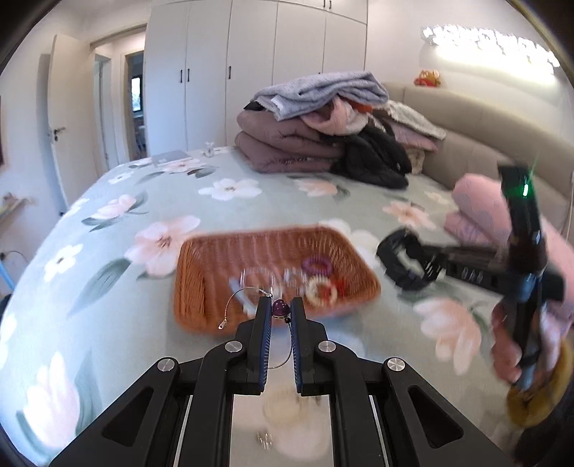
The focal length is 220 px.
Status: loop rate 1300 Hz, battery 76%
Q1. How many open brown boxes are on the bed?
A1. One

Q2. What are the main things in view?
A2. A bed, flowered sheet, box of small items, folded fabric, pillows, wardrobe, door and grippers

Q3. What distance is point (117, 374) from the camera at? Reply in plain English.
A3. The distance from the camera to point (117, 374) comes out to 19.2 cm.

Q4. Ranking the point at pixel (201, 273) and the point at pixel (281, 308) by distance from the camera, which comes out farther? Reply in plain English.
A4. Depth comparison of the point at pixel (201, 273) and the point at pixel (281, 308): the farther is the point at pixel (201, 273).

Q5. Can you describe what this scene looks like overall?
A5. It is a bedroom with a bed covered in a pale flowered sheet, and a shallow brown box holding small items sits on the bed. A pile of folded fabric is near the far side, with white wardrobe doors and an open door behind it. Dark gripper parts show at the bottom, and another gripper-like device is held at the right.

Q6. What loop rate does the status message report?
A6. 1300 Hz

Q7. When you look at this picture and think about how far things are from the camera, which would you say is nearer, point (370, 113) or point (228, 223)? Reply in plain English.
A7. Of point (370, 113) and point (228, 223), the one in front from the camera's view is point (228, 223).

